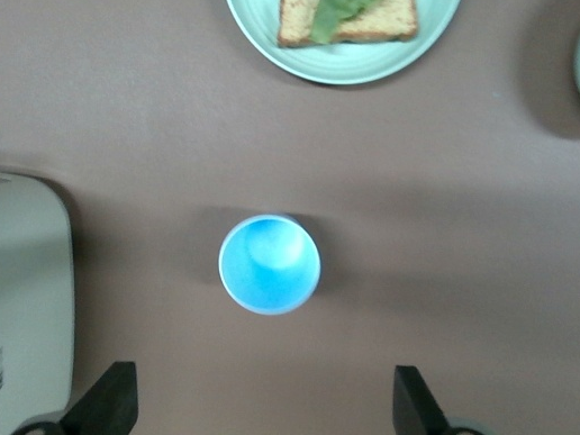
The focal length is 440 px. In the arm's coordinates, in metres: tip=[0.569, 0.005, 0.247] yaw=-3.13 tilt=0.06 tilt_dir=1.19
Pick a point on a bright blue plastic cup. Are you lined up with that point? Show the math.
Bright blue plastic cup: at (269, 263)
Spot straight below the gripper: (288, 254)
Gap right in the picture ≈ -0.018 m
Gap up in the picture ≈ -0.010 m
Picture right, in the arm's axes = (cos(yaw), sin(yaw)) = (cos(-3.13), sin(-3.13)) = (-1.000, -0.012)
Picture up, in the arm's axes = (-sin(yaw), cos(yaw)) = (0.012, -1.000)
Move = gap right × picture right + gap up × picture up = -0.018 × (-1.000, -0.012) + (-0.010) × (0.012, -1.000) = (0.018, 0.010) m
Goal = tip + move = (0.569, 0.005) + (0.018, 0.010) = (0.587, 0.015) m
Length of the move = √(0.018² + 0.010²) = 0.021 m
Lined up (within 0.02 m)? 0.021 ≥ 0.02, so no
